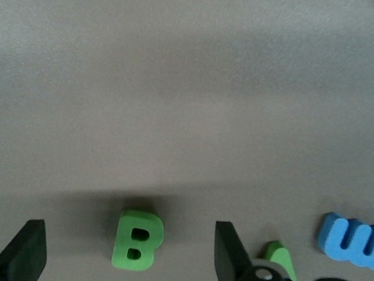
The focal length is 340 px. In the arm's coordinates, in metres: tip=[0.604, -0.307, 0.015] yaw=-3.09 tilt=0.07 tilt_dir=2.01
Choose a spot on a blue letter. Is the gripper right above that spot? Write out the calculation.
Blue letter: at (356, 242)
Going straight down, the gripper lands at: (130, 230)
Gap right in the image ≈ 0.123 m
Gap up in the image ≈ -0.012 m
Image right, in the arm's axes = (cos(yaw), sin(yaw)) = (cos(-3.09), sin(-3.09)) = (-0.999, -0.052)
Image up, in the arm's axes = (-sin(yaw), cos(yaw)) = (0.052, -0.999)
Move = gap right × image right + gap up × image up = 0.123 × (-0.999, -0.052) + (-0.012) × (0.052, -0.999) = (-0.124, 0.006) m
Goal = tip + move = (0.604, -0.307) + (-0.124, 0.006) = (0.480, -0.301) m
Length of the move = √((-0.124)² + 0.006²) = 0.124 m
Lined up (within 0.02 m)? 0.124 ≥ 0.02, so no
